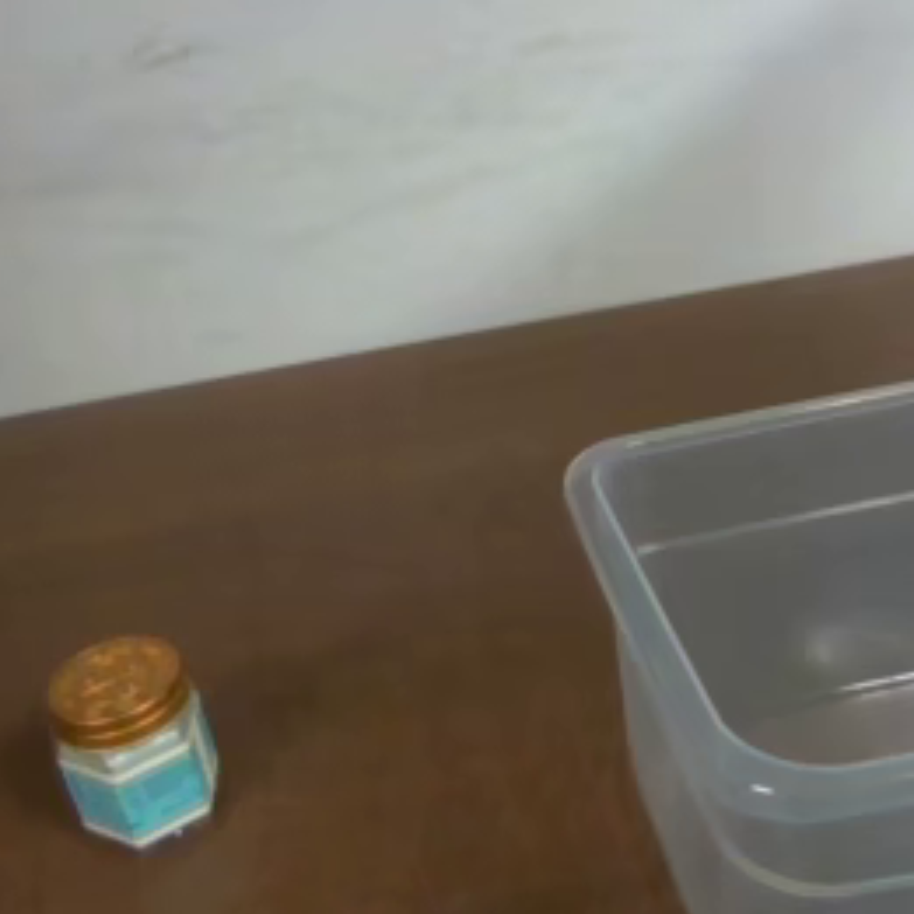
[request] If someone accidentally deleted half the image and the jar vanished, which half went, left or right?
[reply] left
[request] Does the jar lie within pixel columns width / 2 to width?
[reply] no
